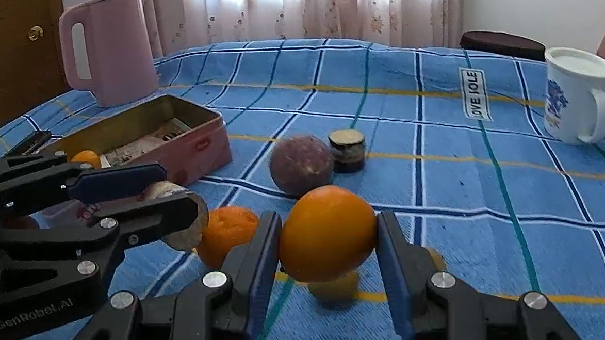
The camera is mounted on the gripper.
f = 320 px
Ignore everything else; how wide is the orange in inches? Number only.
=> 1.3
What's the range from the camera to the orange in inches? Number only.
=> 4.1
